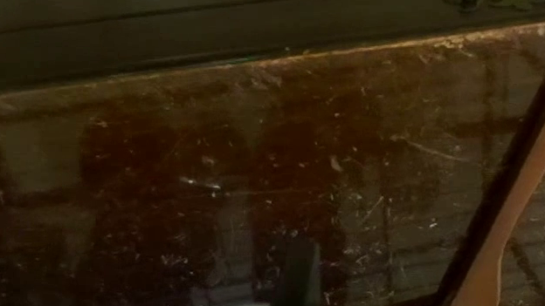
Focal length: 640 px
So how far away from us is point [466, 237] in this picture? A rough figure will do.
Roughly 46 centimeters from the viewpoint.
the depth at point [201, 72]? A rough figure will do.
Around 38 centimeters.
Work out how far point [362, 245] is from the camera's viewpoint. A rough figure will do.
About 46 centimeters.
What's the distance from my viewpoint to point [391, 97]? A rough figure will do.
It's about 39 centimeters away.
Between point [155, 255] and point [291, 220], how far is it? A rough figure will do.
Somewhere around 9 centimeters.
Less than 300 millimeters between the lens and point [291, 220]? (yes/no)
No
